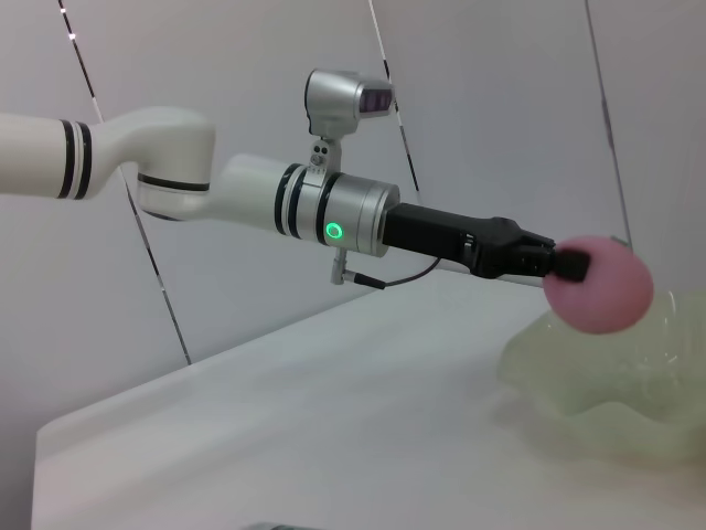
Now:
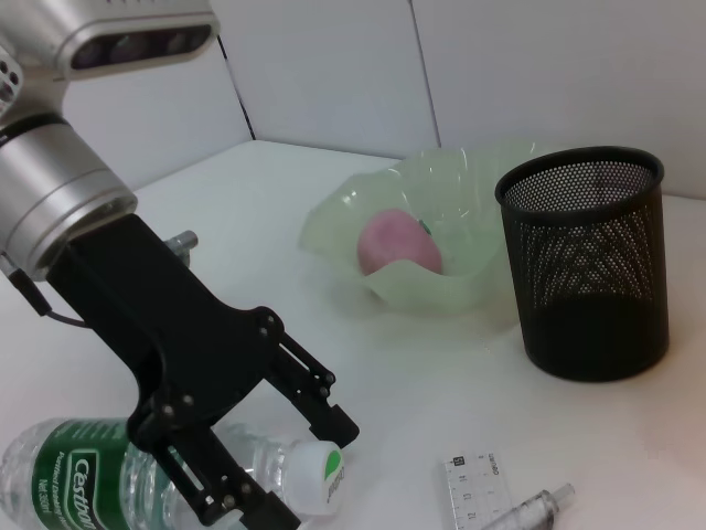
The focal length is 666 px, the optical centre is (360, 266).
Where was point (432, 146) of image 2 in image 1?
hidden
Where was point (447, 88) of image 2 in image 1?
[650, 230]
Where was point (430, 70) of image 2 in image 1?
[632, 212]
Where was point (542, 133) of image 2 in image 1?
out of view
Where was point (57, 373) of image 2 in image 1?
[259, 475]
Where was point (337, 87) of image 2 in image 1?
[529, 224]
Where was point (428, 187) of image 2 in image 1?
[631, 328]
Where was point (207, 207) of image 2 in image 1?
[396, 329]
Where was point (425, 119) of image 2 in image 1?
hidden
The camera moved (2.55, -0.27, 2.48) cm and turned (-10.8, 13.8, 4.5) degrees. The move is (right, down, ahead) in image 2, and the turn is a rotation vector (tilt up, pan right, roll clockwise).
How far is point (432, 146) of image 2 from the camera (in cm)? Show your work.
Same point in image 1: hidden, so can't triangulate
Estimated depth ≈ 71.8 cm
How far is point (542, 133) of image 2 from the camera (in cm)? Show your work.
Same point in image 1: out of view, so can't triangulate
Estimated depth ≈ 59.6 cm
